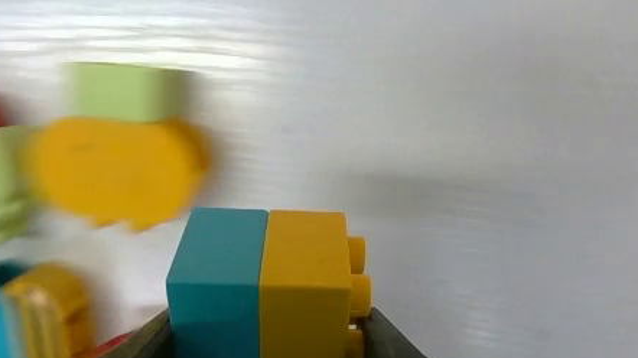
Input: If a waterline drawn on the image rose steadily from its bottom edge, which of the light green lego at (110, 90) or the yellow brick at (308, 280) would it reach last?
a. the light green lego
b. the yellow brick
Output: a
Input: To place a cup beside the light green lego at (110, 90) on the side away from the yellow brick at (308, 280), should it go left or right of the light green lego at (110, 90) in the image?
a. left
b. right
Output: a
Input: Which vertical line of a 3x3 composition grid lies closer to the light green lego at (110, 90): left or right?
a. left
b. right
Output: a
Input: If the yellow brick at (308, 280) and the light green lego at (110, 90) were lined up directly in front of the lens without changing how far each is from it, which would be at least partly hidden, the light green lego at (110, 90) or the yellow brick at (308, 280)?
a. the light green lego
b. the yellow brick
Output: a
Input: A laser rangefinder at the camera fires one pulse that strikes both the light green lego at (110, 90) and the yellow brick at (308, 280). Does the reflection off the light green lego at (110, 90) come back later?
a. no
b. yes
Output: b
